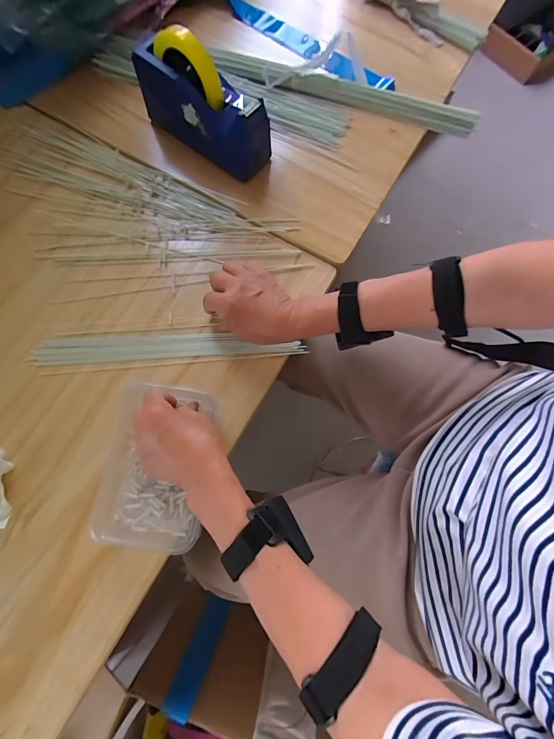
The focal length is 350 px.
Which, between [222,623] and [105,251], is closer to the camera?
[105,251]

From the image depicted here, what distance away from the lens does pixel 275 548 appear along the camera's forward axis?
291mm

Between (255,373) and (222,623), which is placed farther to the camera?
(222,623)

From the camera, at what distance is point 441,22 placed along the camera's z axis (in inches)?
24.34

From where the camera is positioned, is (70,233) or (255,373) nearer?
(255,373)

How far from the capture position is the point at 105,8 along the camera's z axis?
56.4cm

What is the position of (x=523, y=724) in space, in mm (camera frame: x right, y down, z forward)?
(127, 182, 178)

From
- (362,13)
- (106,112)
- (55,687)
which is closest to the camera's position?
(55,687)

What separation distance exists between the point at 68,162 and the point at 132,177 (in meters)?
0.110

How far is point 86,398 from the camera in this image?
0.455 m

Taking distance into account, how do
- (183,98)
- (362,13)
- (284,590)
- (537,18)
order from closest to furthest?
1. (284,590)
2. (183,98)
3. (362,13)
4. (537,18)

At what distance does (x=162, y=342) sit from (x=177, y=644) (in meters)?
0.505

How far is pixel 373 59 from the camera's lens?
0.663 m

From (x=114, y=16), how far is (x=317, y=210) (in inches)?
18.53

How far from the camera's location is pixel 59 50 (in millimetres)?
567

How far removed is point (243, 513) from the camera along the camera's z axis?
0.305m

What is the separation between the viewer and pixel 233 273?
0.436 m

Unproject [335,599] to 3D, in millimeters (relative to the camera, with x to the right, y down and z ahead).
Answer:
(47, 185, 280)

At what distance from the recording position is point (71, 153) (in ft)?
1.811

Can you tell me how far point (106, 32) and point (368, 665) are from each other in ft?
2.969

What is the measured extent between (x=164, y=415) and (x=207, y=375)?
111 millimetres

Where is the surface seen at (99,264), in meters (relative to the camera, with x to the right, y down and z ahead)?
(-0.260, -0.153, 0.510)

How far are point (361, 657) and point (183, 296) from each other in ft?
1.458
